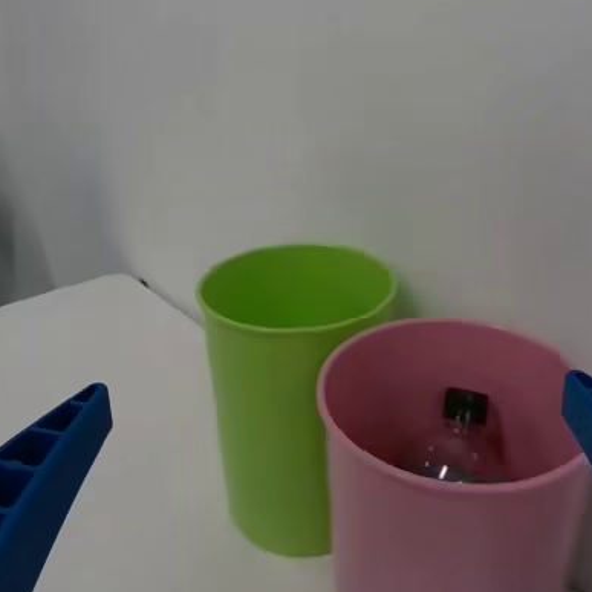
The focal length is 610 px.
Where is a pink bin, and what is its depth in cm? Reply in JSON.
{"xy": [447, 557], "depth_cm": 29.9}
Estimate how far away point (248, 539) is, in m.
0.519
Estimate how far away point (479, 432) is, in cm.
43.2
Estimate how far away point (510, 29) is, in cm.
40.4
